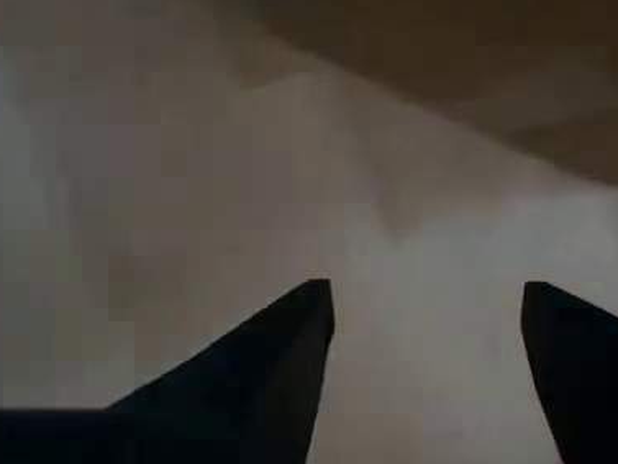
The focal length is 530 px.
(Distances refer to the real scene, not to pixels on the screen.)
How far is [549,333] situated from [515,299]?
24.2 centimetres

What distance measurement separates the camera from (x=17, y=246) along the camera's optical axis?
208 mm

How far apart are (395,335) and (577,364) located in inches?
7.86

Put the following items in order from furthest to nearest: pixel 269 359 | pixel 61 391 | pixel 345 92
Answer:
pixel 345 92
pixel 61 391
pixel 269 359

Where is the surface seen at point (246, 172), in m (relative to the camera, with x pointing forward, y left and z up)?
(0.246, 0.027, 0.027)

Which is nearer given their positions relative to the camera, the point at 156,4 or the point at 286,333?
the point at 286,333

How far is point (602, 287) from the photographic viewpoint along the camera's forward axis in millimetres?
349

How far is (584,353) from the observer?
7.7 cm

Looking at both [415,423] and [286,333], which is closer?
[286,333]

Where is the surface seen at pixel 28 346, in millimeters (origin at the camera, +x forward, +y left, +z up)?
(208, 101, -42)

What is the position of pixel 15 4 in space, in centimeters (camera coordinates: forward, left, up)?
(21.1, 11.0, 8.6)

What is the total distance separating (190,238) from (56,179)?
0.055 meters

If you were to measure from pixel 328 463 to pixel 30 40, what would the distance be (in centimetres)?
22.1

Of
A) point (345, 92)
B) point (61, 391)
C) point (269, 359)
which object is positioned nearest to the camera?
point (269, 359)

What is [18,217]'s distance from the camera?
0.685ft

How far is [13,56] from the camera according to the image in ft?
0.690

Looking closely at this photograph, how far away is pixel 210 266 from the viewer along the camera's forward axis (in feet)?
0.780

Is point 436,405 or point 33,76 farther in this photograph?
point 436,405

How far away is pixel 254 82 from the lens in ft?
0.821

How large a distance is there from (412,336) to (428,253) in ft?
0.150

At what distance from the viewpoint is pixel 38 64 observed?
0.700 feet

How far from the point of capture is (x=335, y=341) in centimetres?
26.1

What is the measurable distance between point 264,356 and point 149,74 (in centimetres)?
18.8
